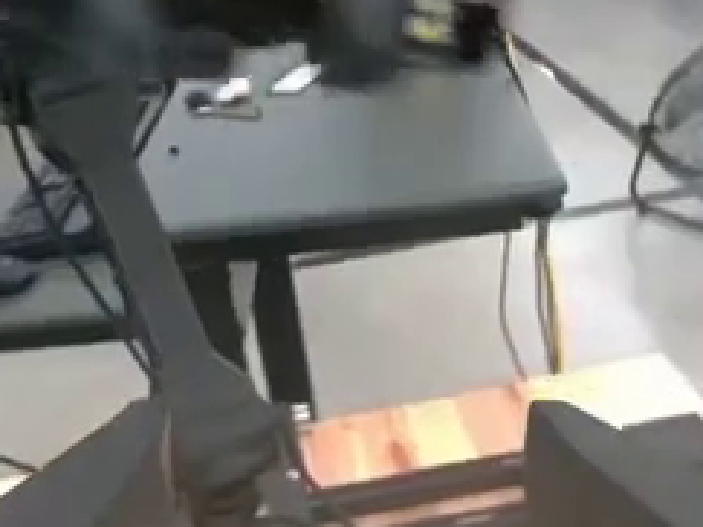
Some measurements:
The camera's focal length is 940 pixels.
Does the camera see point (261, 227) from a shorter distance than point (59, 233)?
Yes

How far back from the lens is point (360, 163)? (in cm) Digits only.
99.7

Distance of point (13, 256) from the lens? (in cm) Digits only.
104.3

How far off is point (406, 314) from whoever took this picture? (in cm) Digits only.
254.5

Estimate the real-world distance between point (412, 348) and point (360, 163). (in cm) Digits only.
143.8

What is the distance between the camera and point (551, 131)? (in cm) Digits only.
364.8

